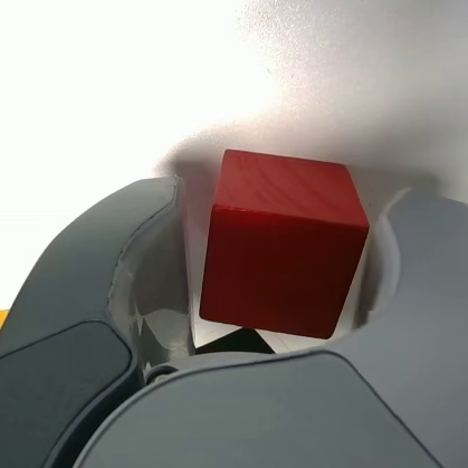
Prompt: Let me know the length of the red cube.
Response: 5.5 centimetres

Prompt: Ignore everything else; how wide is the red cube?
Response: 3.9 centimetres

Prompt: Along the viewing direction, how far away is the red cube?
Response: 11.0 centimetres

